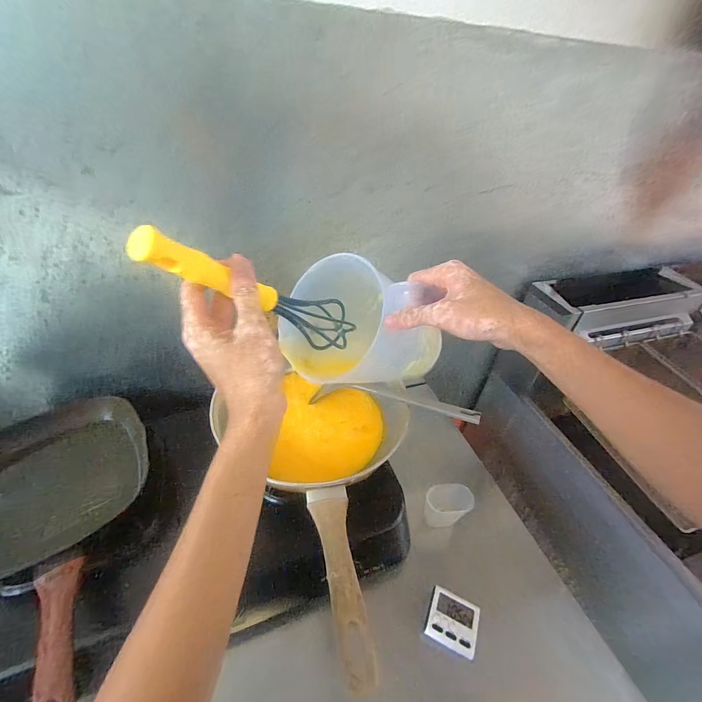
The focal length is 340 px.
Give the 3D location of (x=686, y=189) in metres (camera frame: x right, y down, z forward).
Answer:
(0.749, -0.361, 0.756)

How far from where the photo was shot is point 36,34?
0.32 metres

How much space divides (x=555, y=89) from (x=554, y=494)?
79.7cm

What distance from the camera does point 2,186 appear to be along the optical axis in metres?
0.38

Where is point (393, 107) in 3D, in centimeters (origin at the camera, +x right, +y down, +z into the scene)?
(5.9, -33.7, 46.8)

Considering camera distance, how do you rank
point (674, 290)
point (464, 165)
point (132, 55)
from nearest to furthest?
point (132, 55)
point (464, 165)
point (674, 290)

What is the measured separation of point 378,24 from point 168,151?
11.58 inches

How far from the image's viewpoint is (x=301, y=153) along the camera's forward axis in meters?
0.46

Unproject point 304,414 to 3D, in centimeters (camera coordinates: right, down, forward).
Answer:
(-8.4, 11.4, 60.7)

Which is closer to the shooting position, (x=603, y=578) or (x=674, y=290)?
(x=603, y=578)

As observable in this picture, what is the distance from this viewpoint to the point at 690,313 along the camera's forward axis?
2.655 feet

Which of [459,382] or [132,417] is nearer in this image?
[132,417]

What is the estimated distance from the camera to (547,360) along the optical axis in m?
0.28

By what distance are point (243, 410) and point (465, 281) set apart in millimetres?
217

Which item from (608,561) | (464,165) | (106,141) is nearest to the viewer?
(106,141)

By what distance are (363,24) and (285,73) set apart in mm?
107

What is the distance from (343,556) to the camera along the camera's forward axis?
37.5 centimetres

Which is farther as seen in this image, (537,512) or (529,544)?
(537,512)

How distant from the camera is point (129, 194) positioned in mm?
427

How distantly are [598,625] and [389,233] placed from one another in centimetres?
88.4

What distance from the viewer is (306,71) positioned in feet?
1.34

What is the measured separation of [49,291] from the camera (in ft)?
1.55

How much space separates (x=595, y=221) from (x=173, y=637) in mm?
937
